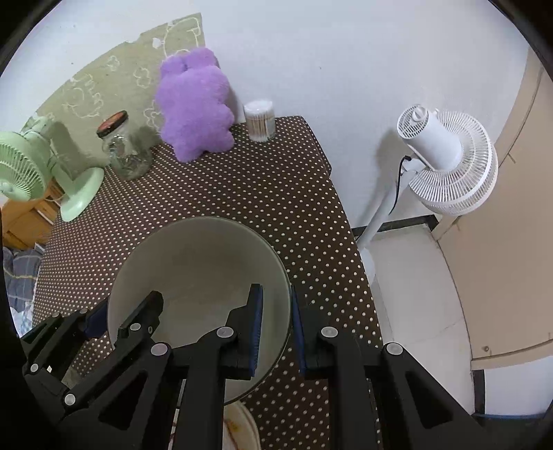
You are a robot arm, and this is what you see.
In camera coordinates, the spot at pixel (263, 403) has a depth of 17.7cm.
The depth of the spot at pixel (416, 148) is 35.1cm.
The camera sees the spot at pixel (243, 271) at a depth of 14.2cm.
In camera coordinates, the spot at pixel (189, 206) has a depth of 31.4cm.
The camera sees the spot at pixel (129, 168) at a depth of 33.4cm.
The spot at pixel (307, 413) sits 16.7cm from the camera.
